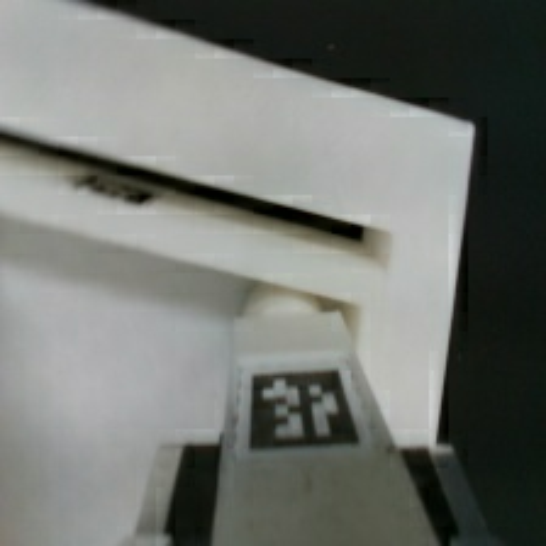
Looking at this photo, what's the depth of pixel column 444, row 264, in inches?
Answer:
Depth: 4 inches.
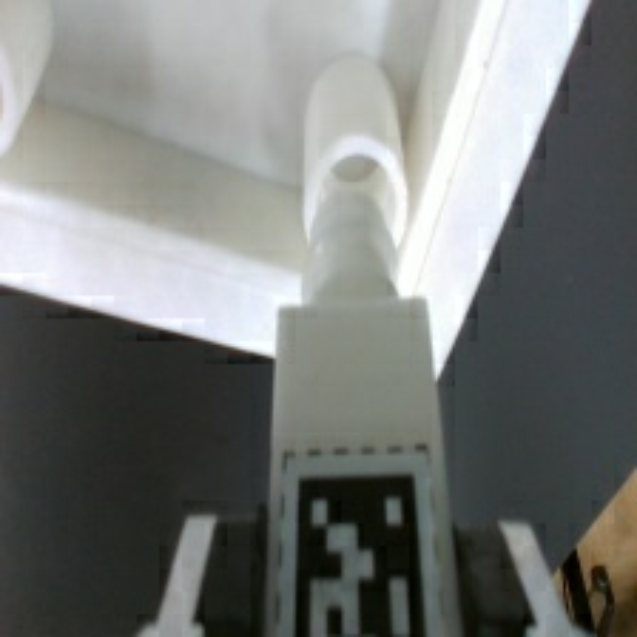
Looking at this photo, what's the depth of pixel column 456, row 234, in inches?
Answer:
Depth: 6 inches.
